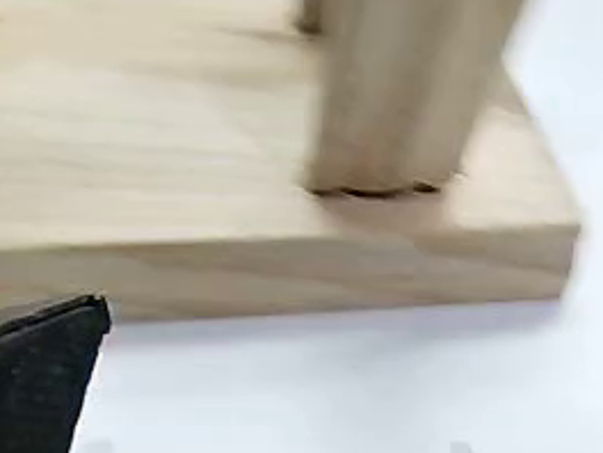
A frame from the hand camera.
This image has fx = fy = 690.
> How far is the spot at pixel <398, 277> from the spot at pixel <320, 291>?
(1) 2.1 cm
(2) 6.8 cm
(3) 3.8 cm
1
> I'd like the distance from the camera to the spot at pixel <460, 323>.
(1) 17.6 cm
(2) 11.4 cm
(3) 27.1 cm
1
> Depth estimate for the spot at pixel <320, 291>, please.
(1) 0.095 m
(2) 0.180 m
2
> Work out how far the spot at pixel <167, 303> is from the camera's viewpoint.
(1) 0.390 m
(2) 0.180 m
2
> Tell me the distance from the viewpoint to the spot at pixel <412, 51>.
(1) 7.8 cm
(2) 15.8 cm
2
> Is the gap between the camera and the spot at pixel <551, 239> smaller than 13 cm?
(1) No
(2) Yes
1
